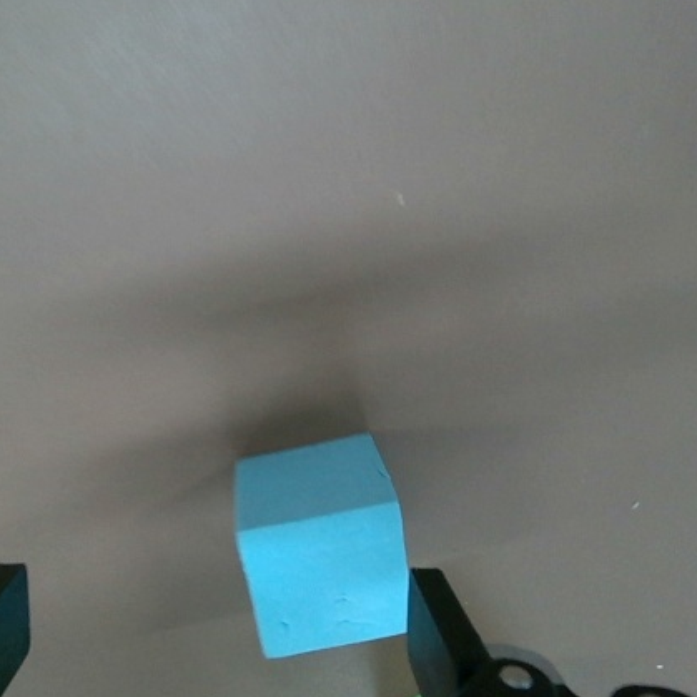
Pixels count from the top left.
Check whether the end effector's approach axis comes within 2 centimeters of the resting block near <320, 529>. no
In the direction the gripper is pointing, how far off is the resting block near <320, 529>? around 7.3 centimeters
